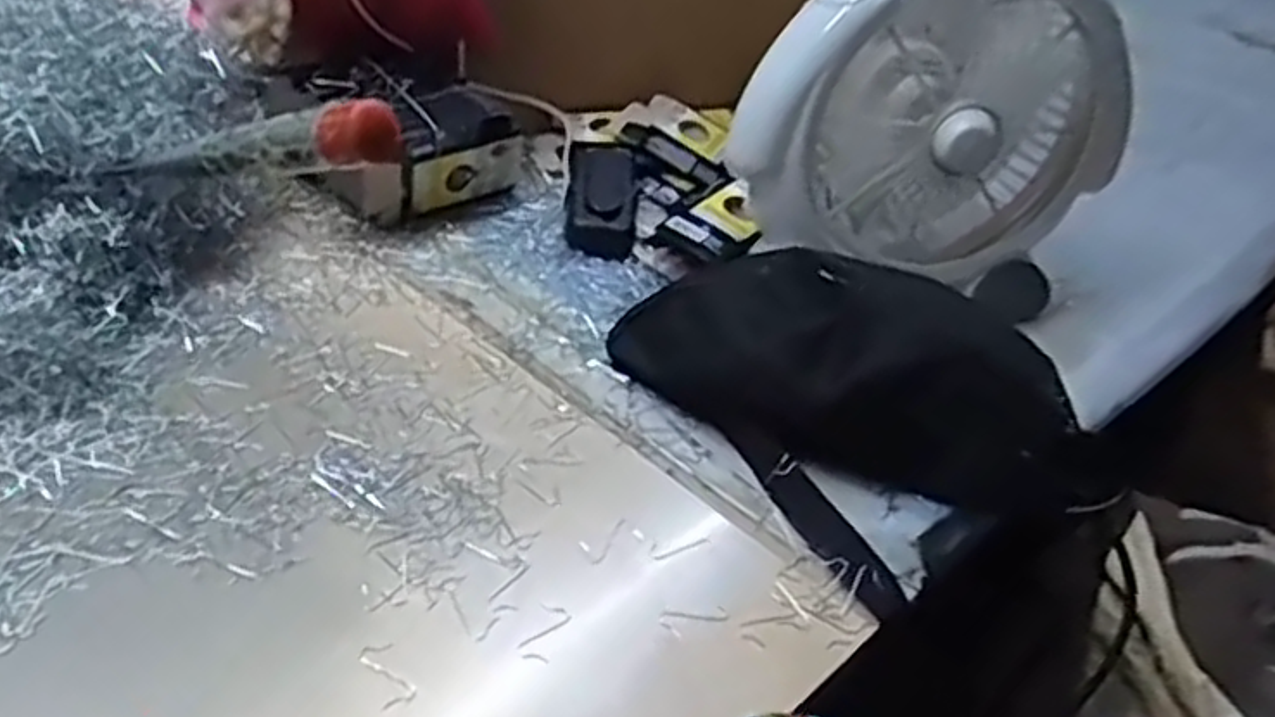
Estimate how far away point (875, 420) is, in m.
0.543
